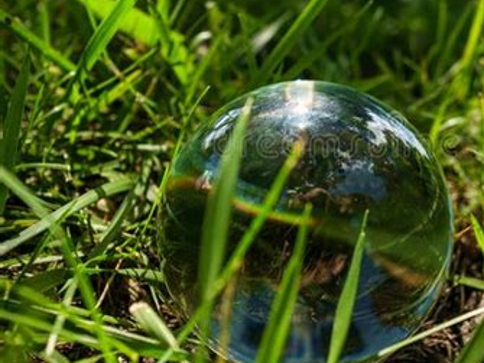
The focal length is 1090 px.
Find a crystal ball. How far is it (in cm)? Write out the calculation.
Location: (331, 213)
Opposite edges: (215, 114), (412, 331)
Apparent size = sqrt((412 - 215)^2 + (331 - 114)^2) = 293 px
Physical size: about 8.0 cm
Depth = focal length * physical size / apparent size = 1090 * 8.0 / 293 = 29.8 cm
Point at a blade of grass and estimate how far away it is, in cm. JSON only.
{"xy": [333, 355], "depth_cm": 25.3}
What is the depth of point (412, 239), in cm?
29.9
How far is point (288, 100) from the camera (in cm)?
31.0
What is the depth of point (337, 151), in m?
0.299
